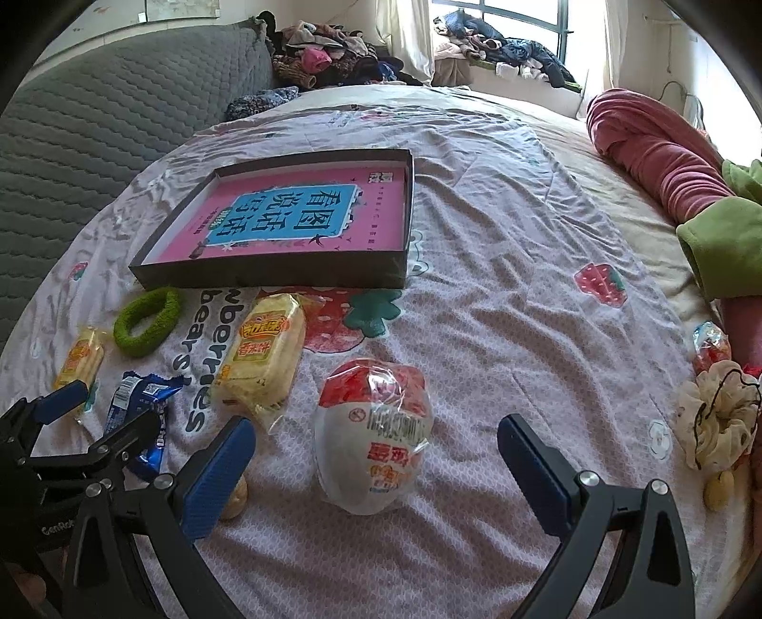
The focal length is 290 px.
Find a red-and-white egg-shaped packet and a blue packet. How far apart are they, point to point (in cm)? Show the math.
Red-and-white egg-shaped packet: at (374, 417), depth ≈ 10.8 cm
Blue packet: at (138, 394), depth ≈ 14.6 cm
Difference in the image plane ≈ 16.2 cm
Depth difference = 14.6 − 10.8 = 3.8 cm
Total distance = √(difference in the image plane² + depth difference²) = √(16.2² + 3.8²) = 16.6 cm
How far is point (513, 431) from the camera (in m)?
0.095
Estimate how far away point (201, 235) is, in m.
0.294
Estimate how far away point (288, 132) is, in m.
0.498
